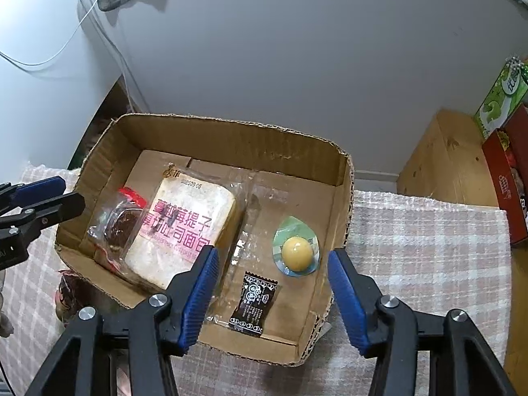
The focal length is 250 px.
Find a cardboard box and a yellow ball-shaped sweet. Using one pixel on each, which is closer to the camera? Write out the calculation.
Cardboard box: at (311, 175), depth ≈ 23.7 cm
Yellow ball-shaped sweet: at (295, 251), depth ≈ 19.8 cm
Depths: 19.8 < 23.7
Answer: yellow ball-shaped sweet
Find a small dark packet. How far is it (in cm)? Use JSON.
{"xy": [257, 293], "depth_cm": 19.3}
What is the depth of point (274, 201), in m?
0.239
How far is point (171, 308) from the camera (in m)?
0.074
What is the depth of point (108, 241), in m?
0.212
